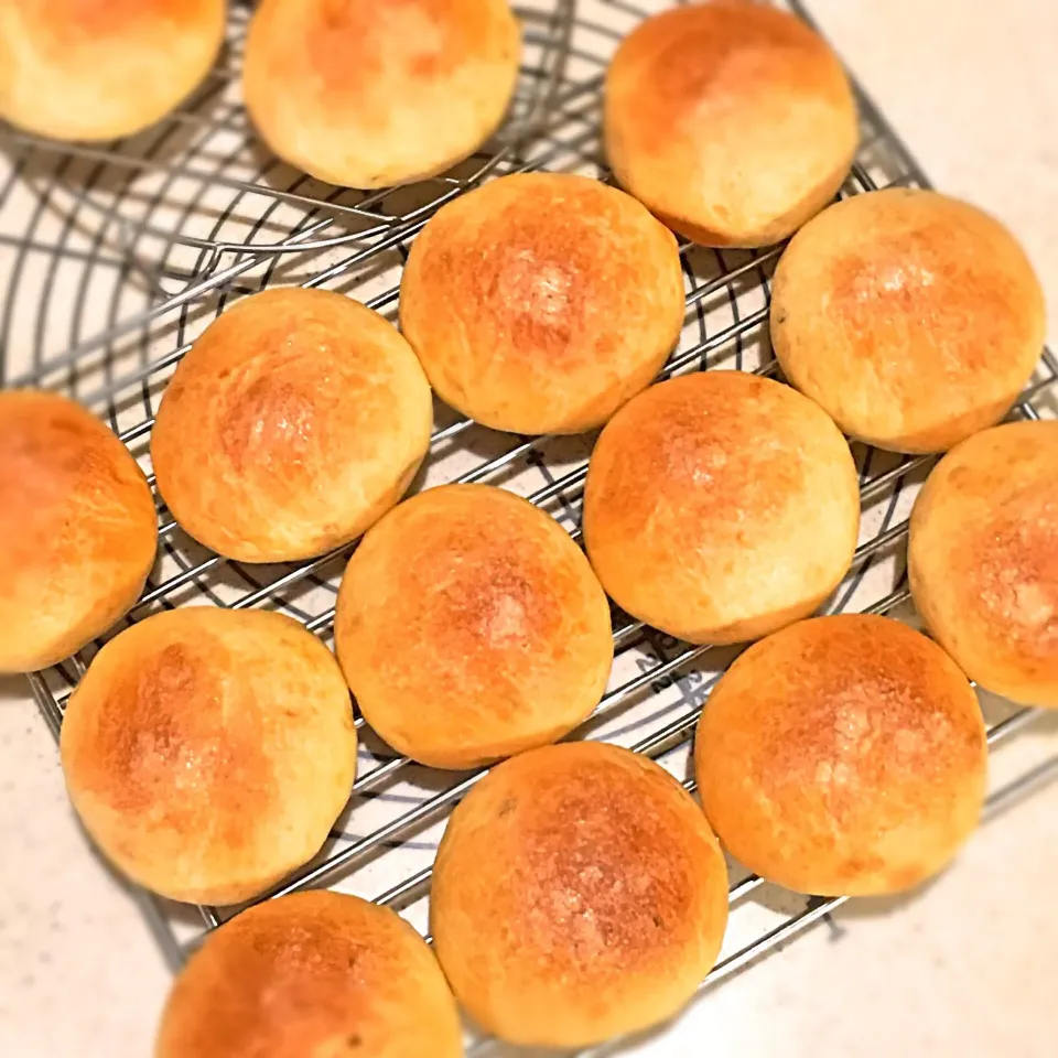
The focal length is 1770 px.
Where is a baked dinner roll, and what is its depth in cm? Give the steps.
Location: (578, 896)
Endpoints: (509, 1039), (644, 757)
Size in the image = √((644 - 509)² + (1039 - 757)²) = 313 px
Real size ≈ 7.4 cm
Distance = focal length · real size / size in the image = 1770 · 7.4 / 313 = 41.8 cm
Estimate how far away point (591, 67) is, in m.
0.51
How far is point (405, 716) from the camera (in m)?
0.43
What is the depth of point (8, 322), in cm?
49.0
